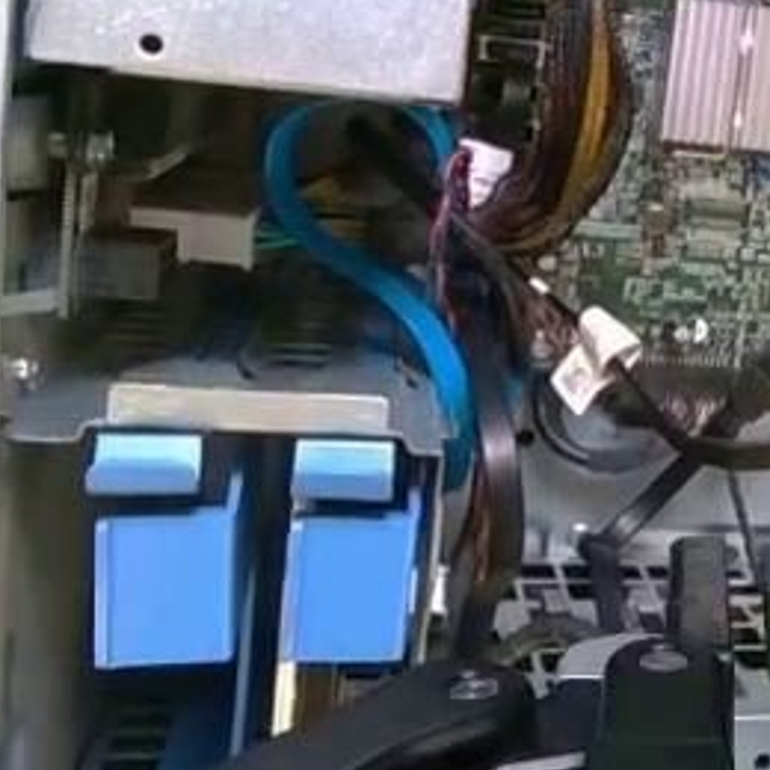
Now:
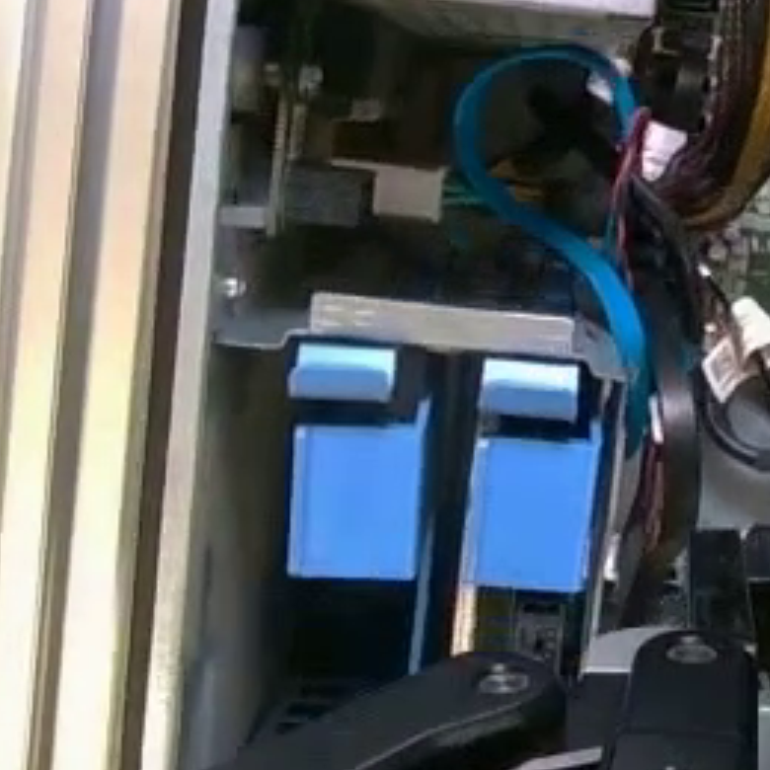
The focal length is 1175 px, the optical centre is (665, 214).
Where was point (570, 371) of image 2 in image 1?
[385, 448]
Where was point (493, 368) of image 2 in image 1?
[305, 450]
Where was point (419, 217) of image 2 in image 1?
[229, 264]
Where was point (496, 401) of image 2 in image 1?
[308, 485]
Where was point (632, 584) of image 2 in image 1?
[461, 616]
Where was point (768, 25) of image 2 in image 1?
[590, 59]
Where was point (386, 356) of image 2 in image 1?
[191, 445]
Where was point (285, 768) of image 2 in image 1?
on the gripper
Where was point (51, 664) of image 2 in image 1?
out of view
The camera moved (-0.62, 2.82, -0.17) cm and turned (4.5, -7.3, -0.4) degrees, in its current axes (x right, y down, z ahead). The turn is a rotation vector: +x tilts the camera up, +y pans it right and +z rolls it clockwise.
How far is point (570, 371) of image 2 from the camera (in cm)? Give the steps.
Match in image 1: (385, 448)
Lens distortion: small
Corrected for the turn = (385, 448) rotated by (-4.5, 7.3, 0.4) degrees = (534, 538)
Disparity in y = 538 - 371 = 167 px
Pixels from centre = 538 - 214 = 324 px
Depth = (focal length * move down - pixels from centre * move ahead) / disparity = (1175 * 2.82 - 324 * (-0.17)) / 167 = (3313.5 - (-55.08)) / 167 = 3368.58 / 167 = 20.2 cm
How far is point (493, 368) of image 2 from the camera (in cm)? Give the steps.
Match in image 1: (305, 450)
Lens distortion: small
Corrected for the turn = (305, 450) rotated by (-4.5, 7.3, 0.4) degrees = (456, 537)
Disparity in y = 537 - 368 = 169 px
Pixels from centre = 537 - 214 = 323 px
Depth = (focal length * move down - pixels from centre * move ahead) / disparity = (1175 * 2.82 - 323 * (-0.17)) / 169 = (3313.5 - (-54.91)) / 169 = 3368.41 / 169 = 19.9 cm
